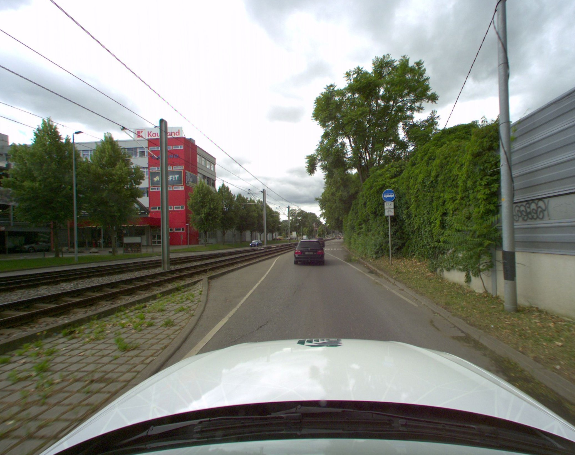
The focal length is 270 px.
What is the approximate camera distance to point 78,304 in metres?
6.42

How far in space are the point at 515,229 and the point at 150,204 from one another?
64.0 meters

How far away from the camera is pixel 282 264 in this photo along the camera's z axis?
15604mm

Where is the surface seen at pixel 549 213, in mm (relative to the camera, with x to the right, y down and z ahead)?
(4474, -241, 4158)

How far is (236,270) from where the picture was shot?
42.1 ft

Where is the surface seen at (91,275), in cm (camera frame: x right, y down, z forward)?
(-794, 196, 1196)

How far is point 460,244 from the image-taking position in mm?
5875

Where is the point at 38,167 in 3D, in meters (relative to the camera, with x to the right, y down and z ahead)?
(-21.87, -5.16, 26.69)

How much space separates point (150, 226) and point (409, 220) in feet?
192

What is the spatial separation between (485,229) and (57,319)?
28.0 ft

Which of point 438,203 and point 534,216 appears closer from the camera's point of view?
point 534,216

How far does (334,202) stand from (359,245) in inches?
511

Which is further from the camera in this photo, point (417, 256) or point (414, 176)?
point (417, 256)

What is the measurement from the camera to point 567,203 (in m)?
3.83

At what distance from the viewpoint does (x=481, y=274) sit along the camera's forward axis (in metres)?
5.98

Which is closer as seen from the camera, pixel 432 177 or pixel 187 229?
pixel 432 177

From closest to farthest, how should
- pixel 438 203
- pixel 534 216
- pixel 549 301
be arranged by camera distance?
pixel 549 301 → pixel 534 216 → pixel 438 203

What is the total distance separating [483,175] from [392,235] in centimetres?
814

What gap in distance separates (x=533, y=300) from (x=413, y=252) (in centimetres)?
760

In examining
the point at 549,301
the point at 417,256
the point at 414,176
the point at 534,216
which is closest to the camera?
the point at 549,301

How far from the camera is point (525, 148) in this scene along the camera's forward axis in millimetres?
4610

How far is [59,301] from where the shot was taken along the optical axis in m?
7.39

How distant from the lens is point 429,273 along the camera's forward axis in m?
8.72
